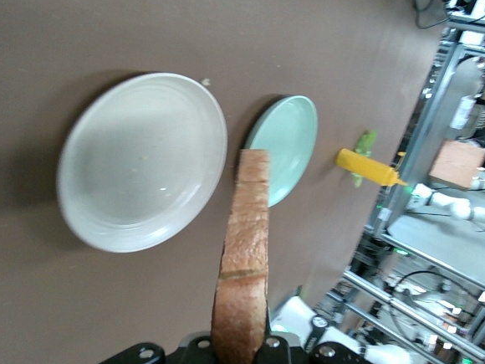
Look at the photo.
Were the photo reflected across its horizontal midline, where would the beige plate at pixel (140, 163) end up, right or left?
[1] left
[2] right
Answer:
1
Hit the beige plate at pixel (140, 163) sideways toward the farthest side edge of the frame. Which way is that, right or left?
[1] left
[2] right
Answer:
2
